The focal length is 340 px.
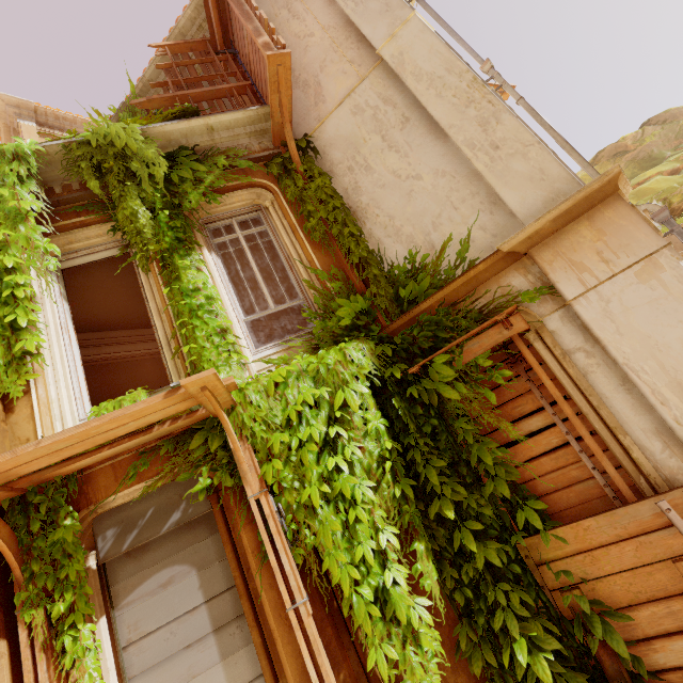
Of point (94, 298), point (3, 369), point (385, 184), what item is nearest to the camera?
point (3, 369)

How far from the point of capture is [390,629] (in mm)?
3293

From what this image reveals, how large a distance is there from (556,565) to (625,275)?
3.08 meters

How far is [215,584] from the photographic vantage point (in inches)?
145

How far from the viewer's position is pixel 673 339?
325 centimetres

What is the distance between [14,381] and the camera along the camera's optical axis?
4000 millimetres

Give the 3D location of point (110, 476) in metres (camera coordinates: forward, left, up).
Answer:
(3.79, 2.56, -1.50)

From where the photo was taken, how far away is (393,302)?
485 centimetres

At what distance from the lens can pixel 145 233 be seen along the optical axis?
5.11m

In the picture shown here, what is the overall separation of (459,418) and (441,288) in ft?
5.36

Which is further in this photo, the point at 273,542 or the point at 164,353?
the point at 164,353

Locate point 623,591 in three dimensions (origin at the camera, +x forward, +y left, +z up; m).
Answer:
(3.30, -2.73, -2.42)

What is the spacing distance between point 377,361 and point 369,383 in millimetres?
315

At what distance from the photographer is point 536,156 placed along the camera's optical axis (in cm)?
410

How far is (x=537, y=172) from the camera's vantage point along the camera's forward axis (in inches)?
161

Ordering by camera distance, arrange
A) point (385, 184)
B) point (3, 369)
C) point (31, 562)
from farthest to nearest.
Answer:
point (385, 184), point (3, 369), point (31, 562)

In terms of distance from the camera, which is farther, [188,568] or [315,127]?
[315,127]

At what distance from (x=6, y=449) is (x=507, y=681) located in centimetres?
579

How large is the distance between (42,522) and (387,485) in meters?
3.65

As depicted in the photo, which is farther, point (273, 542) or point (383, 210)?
point (383, 210)

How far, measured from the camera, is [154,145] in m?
5.30

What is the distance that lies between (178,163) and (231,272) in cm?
300

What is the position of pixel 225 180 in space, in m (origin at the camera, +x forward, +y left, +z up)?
(5.85, 1.98, 2.75)
